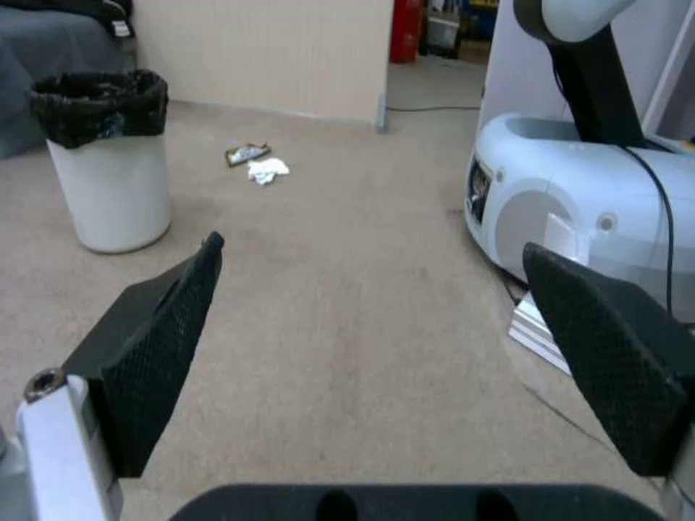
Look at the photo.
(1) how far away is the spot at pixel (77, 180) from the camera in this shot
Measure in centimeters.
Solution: Approximately 70.8 cm.
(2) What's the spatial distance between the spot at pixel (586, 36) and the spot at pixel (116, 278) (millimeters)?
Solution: Around 993 mm, point to point.
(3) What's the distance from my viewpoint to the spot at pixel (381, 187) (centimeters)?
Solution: Estimated at 118.3 cm.
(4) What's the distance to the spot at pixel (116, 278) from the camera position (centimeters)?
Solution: 72.4 cm or so.
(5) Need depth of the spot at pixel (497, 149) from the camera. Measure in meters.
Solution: 0.820 m or so.
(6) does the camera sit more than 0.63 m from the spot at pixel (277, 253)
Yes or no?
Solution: Yes
